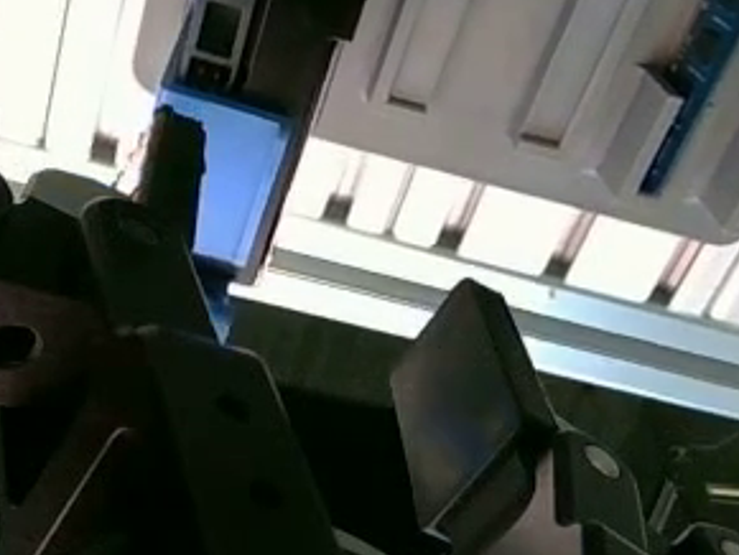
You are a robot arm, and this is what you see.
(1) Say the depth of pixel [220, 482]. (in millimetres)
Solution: 77 millimetres
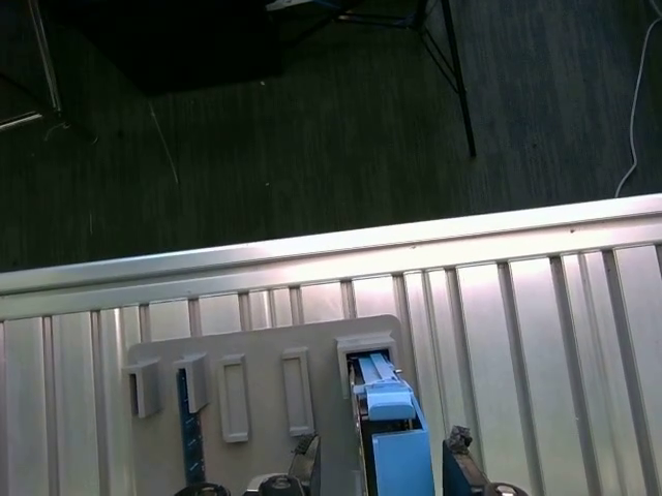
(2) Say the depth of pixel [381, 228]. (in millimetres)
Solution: 310 millimetres
